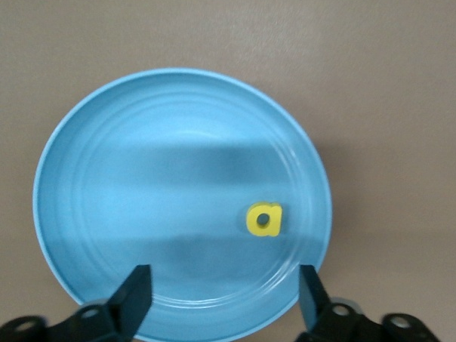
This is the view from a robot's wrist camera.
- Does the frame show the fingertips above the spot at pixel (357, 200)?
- no
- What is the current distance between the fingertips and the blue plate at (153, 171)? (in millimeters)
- around 90 mm
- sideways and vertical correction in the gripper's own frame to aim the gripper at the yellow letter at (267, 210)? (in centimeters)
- 2.7 cm right; 2.6 cm up
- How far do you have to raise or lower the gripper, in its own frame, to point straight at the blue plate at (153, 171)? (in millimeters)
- 53 mm up
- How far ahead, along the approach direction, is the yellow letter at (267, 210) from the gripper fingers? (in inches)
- around 1.8 in
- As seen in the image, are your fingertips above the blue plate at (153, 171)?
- no
